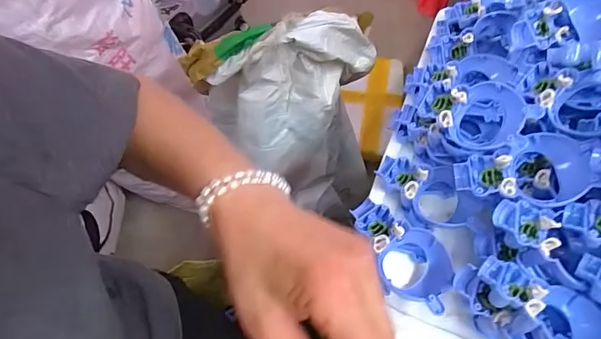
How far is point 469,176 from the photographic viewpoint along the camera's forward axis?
329 millimetres

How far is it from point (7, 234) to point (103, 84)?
13.7 cm

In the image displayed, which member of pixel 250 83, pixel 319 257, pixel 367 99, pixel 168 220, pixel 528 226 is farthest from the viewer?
pixel 367 99

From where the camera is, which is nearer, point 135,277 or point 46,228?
point 46,228

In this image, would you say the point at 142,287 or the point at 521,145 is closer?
the point at 521,145

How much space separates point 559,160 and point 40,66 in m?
0.38

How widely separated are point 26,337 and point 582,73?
0.42 m

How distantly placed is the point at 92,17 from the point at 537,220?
0.61m

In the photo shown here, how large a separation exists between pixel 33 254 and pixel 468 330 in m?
0.31

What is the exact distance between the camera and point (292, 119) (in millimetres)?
630

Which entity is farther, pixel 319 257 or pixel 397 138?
pixel 397 138

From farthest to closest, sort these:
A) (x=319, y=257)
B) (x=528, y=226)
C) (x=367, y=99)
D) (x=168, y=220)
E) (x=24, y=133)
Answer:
(x=367, y=99)
(x=168, y=220)
(x=528, y=226)
(x=24, y=133)
(x=319, y=257)

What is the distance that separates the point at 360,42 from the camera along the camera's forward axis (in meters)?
0.59

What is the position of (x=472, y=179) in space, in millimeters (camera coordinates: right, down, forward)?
(143, 8, 328)

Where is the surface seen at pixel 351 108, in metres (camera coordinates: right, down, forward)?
(0.167, -0.199, 1.289)

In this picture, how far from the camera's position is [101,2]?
0.57 m

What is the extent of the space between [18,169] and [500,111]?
358mm

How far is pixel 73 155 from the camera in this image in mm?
249

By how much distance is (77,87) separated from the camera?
26.9 cm

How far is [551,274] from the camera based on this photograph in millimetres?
288

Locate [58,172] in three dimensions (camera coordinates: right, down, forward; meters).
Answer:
(-0.144, 0.002, 0.235)

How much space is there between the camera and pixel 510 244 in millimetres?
287

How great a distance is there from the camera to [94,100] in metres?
0.28
